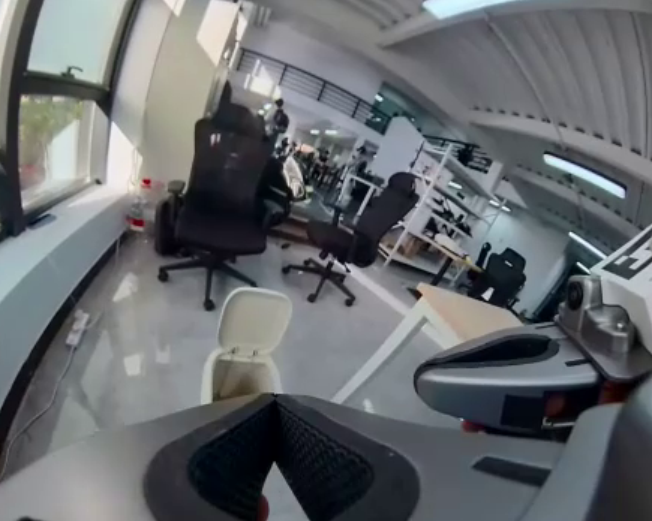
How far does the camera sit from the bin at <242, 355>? 592 mm
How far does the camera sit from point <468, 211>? 3782 mm
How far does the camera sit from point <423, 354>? 1762 mm
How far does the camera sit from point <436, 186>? 3185 mm
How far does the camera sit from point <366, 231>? 1828 mm
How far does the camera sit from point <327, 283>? 2072 mm
